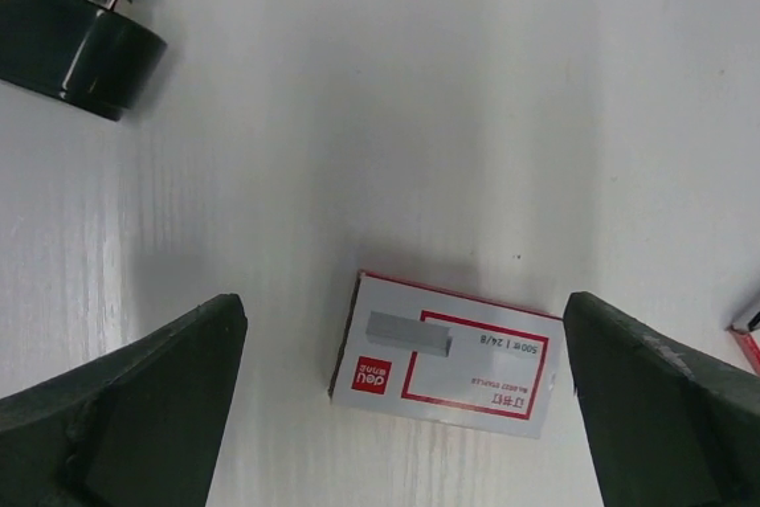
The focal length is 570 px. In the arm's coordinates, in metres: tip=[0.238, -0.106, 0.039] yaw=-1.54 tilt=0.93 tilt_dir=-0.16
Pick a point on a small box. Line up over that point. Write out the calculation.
Small box: at (450, 355)
Where the gripper would land: (388, 299)
Gap right in the image ~ 0.019 m
Gap up in the image ~ -0.018 m
Image right, in the arm's axes = (cos(yaw), sin(yaw)) = (cos(-1.54), sin(-1.54)) = (0.031, -1.000)
Image up, in the arm's axes = (-sin(yaw), cos(yaw)) = (1.000, 0.031)
Move = gap right * image right + gap up * image up = 0.019 * (0.031, -1.000) + (-0.018) * (1.000, 0.031) = (-0.017, -0.020) m
New position = tip + move = (0.238, -0.106) + (-0.017, -0.020) = (0.221, -0.126) m
Length of the move = sqrt((-0.017)**2 + (-0.020)**2) = 0.026 m
Lined up already (within 0.02 m)? 0.026 >= 0.02, so no
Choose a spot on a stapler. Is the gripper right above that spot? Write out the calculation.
Stapler: at (49, 40)
Where the gripper would land: (388, 299)
Gap right in the image ~ -0.083 m
Gap up in the image ~ 0.063 m
Image right, in the arm's axes = (cos(yaw), sin(yaw)) = (cos(-1.54), sin(-1.54)) = (0.031, -1.000)
Image up, in the arm's axes = (-sin(yaw), cos(yaw)) = (1.000, 0.031)
Move = gap right * image right + gap up * image up = -0.083 * (0.031, -1.000) + 0.063 * (1.000, 0.031) = (0.060, 0.085) m
New position = tip + move = (0.238, -0.106) + (0.060, 0.085) = (0.298, -0.021) m
Length of the move = sqrt(0.060**2 + 0.085**2) = 0.104 m
Lined up (within 0.02 m)? 0.104 >= 0.02, so no
